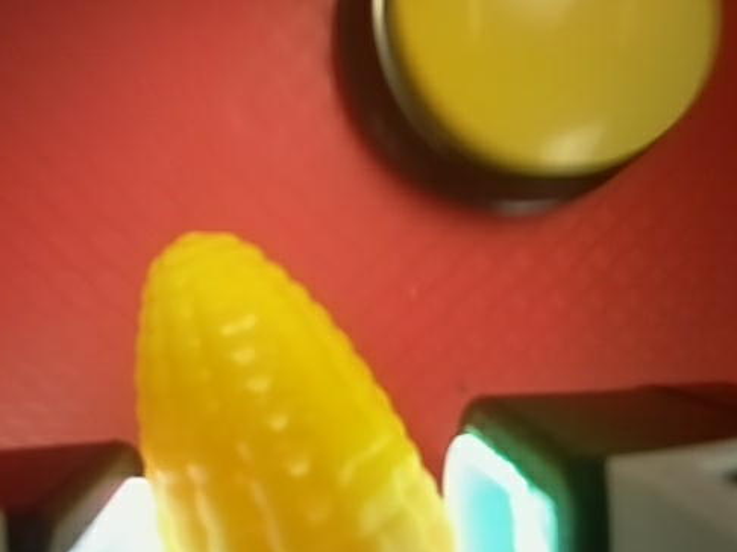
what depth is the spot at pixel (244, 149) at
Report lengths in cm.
Maybe 13.4 centimetres.
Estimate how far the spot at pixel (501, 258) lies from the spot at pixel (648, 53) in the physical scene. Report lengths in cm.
About 6.0 centimetres apart.
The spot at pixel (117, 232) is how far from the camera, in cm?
Approximately 13.3 centimetres.
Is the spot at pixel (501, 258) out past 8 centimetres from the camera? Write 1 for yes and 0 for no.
1
